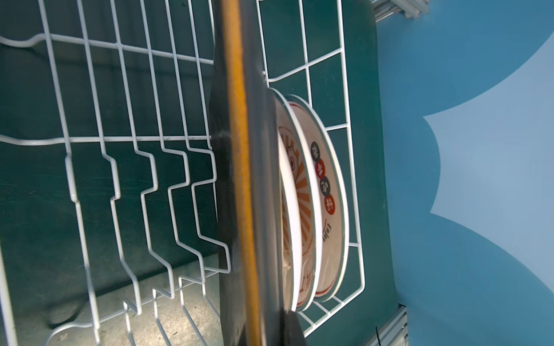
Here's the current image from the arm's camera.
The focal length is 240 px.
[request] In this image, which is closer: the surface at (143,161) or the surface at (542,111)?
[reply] surface at (143,161)
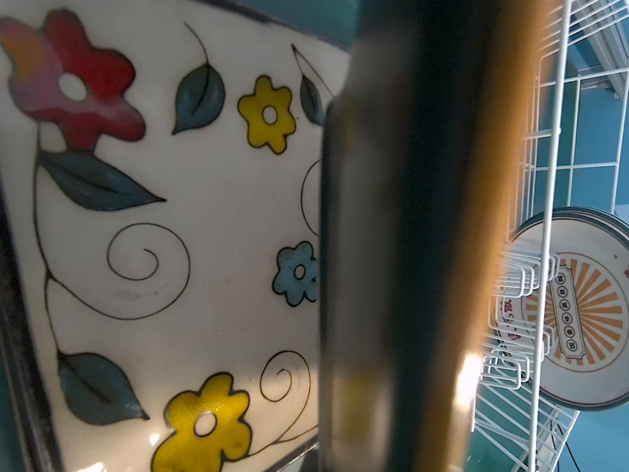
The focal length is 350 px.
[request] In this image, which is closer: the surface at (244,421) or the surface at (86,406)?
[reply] surface at (86,406)
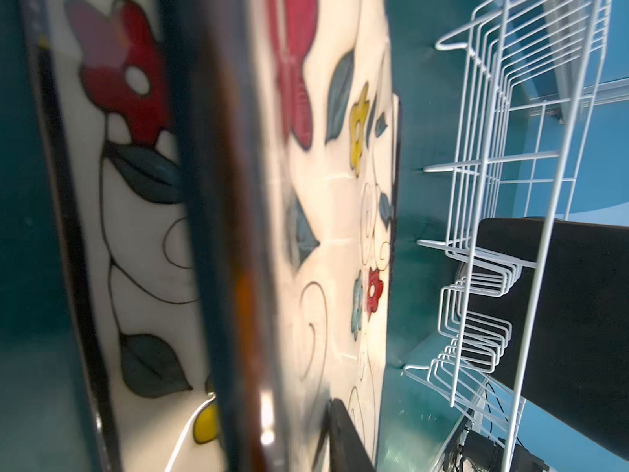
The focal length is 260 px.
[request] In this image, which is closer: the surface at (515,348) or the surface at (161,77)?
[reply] surface at (161,77)
